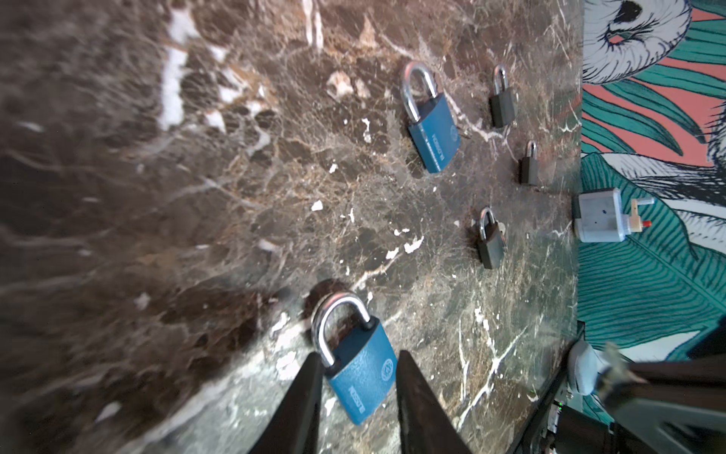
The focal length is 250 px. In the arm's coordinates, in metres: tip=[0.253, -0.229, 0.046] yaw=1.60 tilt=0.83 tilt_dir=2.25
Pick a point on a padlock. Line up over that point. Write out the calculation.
Padlock: at (359, 377)
Going straight down, the gripper lands at: (306, 335)
Error right in the image ≈ 0.022 m
Error up in the image ≈ -0.023 m
Image right, in the arm's axes = (cos(yaw), sin(yaw)) = (cos(1.60), sin(1.60)) = (-0.029, 1.000)
Image up, in the arm's axes = (-sin(yaw), cos(yaw)) = (-1.000, -0.029)
Move = error right × image right + error up × image up = 0.022 × (-0.029, 1.000) + (-0.023) × (-1.000, -0.029) = (0.022, 0.023) m
New position = tip + move = (0.253, -0.229) + (0.022, 0.023) = (0.275, -0.206) m
Length of the move = √(0.022² + 0.023²) = 0.032 m
Lined up to begin with (within 0.02 m)? 0.032 ≥ 0.02, so no
